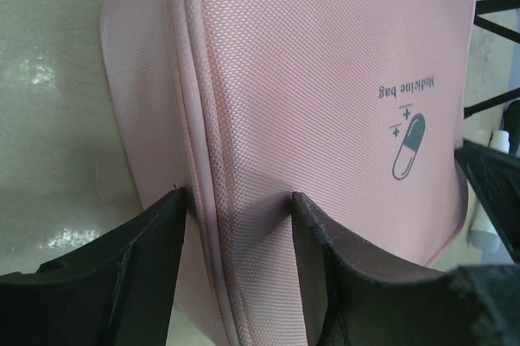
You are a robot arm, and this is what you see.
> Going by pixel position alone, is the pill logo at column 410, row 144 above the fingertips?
yes
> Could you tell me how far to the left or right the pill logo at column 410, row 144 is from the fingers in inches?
right 4.0 inches
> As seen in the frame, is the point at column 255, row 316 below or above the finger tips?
below
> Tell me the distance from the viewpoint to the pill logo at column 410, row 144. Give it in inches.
7.9 inches
